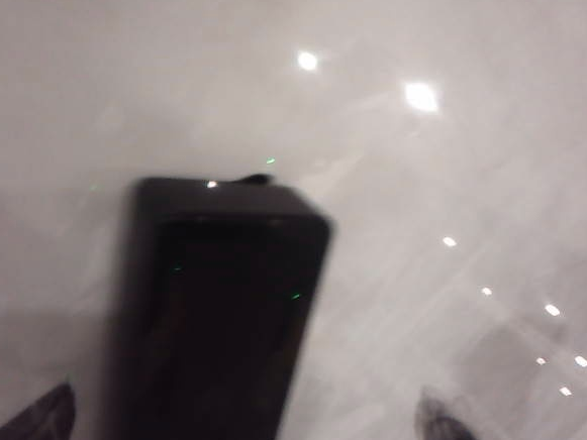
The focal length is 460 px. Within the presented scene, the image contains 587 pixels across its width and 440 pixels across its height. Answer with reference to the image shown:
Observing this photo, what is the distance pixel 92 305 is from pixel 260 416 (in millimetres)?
60

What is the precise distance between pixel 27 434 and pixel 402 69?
0.134 meters

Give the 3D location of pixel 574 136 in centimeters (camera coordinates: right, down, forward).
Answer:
(11.7, -3.5, 19.2)

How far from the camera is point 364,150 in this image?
0.152 metres

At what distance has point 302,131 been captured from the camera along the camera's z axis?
139 mm

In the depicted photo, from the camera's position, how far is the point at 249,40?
0.122 m

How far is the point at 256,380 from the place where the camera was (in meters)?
0.134

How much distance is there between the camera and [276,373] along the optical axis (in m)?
0.136

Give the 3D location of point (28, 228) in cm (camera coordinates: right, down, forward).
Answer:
(-6.7, 0.2, 11.7)

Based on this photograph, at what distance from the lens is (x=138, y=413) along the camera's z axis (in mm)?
124

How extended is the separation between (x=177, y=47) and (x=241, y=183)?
0.040 m

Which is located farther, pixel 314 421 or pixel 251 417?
pixel 314 421

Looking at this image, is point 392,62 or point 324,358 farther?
point 324,358

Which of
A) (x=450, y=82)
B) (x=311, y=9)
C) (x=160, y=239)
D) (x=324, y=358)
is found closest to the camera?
(x=160, y=239)

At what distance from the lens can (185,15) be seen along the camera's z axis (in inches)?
4.47

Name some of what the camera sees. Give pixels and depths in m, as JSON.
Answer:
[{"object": "glossy whiteboard", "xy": [446, 200], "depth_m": 0.176}, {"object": "black eraser", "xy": [217, 310], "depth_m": 0.118}]

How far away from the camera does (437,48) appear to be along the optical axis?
0.485 feet
